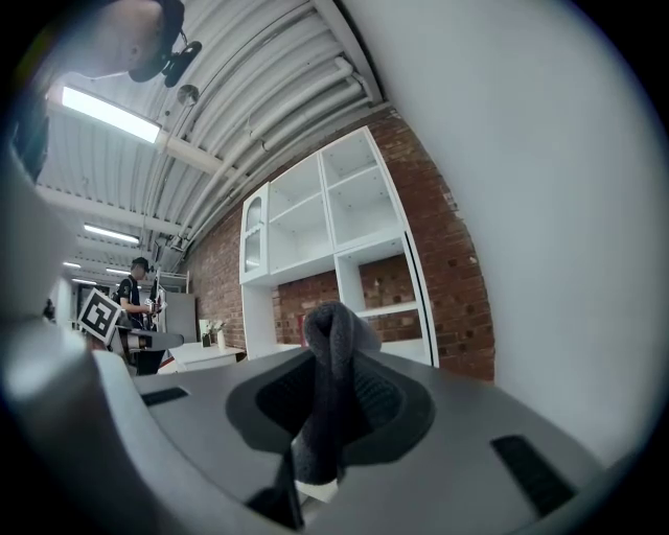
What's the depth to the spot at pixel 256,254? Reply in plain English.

0.889 m, roughly.

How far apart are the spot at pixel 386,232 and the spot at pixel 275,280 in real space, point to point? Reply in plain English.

Looks like 0.738 m.

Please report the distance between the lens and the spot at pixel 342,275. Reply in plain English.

Maybe 0.628 m.

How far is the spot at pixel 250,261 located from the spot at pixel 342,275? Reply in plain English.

Around 0.636 m, point to point.

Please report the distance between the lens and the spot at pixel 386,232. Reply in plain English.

Roughly 0.550 m from the viewpoint.

